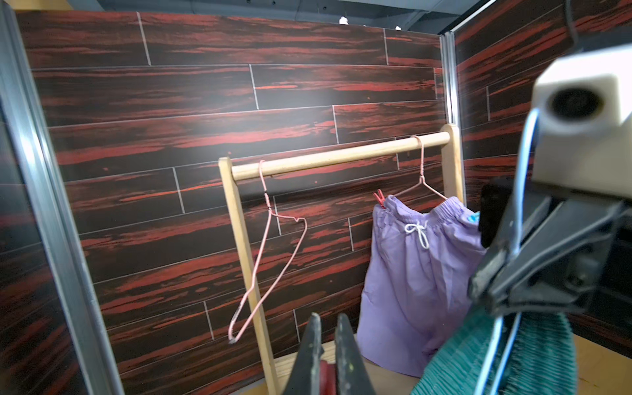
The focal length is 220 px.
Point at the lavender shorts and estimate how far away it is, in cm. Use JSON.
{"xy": [426, 249], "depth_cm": 49.4}
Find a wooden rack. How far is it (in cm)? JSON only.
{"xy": [448, 137], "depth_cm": 52.4}
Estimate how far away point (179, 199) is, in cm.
54.2
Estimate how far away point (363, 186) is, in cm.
73.7
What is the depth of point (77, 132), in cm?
46.5
